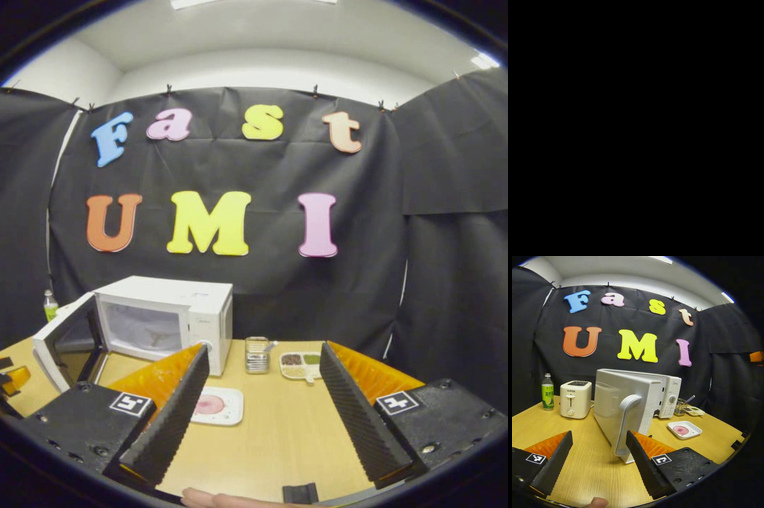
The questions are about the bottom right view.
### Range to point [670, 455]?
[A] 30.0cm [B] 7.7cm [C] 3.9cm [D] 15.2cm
[B]

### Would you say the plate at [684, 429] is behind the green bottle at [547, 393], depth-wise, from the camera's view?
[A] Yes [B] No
[A]

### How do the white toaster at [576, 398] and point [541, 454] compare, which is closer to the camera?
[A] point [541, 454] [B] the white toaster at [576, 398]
[A]

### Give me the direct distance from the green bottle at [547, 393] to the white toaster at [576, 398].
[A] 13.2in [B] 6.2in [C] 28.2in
[B]

